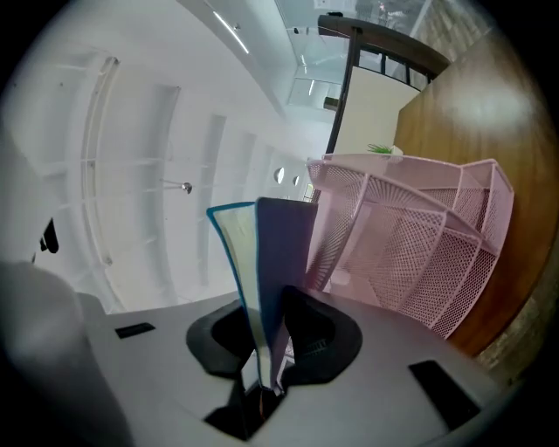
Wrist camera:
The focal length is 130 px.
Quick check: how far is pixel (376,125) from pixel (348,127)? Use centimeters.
13.5 centimeters.
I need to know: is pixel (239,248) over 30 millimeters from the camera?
Yes.
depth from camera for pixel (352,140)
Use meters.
0.502 meters.
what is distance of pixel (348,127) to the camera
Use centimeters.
49.2 centimeters.
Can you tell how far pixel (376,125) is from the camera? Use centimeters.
44.0 centimeters.
